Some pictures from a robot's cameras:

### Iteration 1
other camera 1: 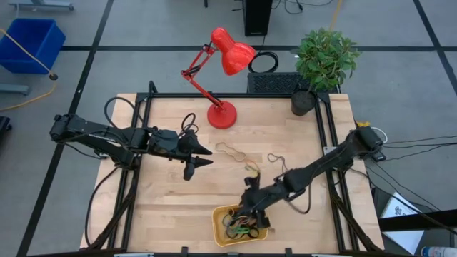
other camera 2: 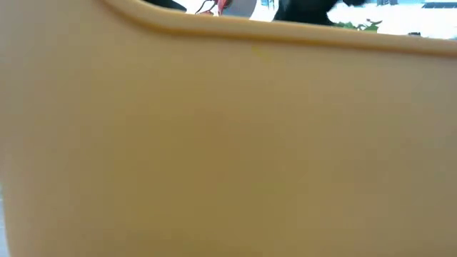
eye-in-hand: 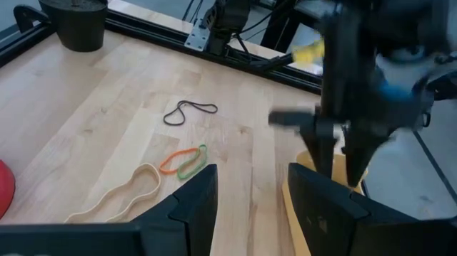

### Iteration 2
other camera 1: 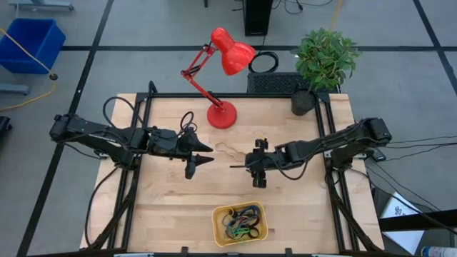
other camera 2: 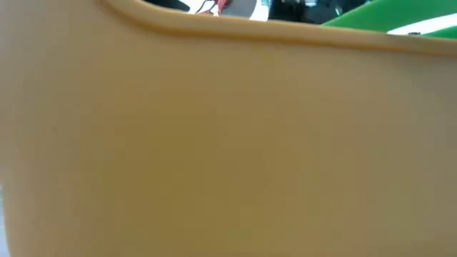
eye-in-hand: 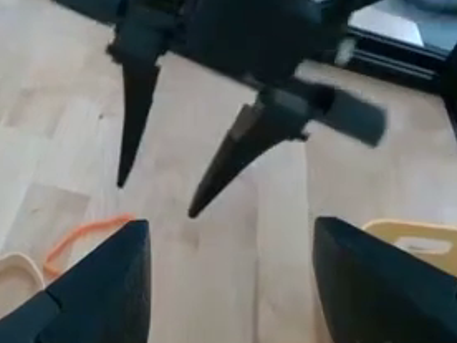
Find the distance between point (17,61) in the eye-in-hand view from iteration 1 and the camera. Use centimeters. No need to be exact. 44
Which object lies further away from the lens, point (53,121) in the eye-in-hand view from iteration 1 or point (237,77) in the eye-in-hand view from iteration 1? point (237,77) in the eye-in-hand view from iteration 1
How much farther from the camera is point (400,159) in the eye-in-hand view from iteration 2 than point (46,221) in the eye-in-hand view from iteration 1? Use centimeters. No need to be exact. 29
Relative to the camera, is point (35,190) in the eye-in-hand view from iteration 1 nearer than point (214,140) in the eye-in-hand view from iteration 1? Yes
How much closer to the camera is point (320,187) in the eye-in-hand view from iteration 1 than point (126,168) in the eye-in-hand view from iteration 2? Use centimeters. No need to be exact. 22
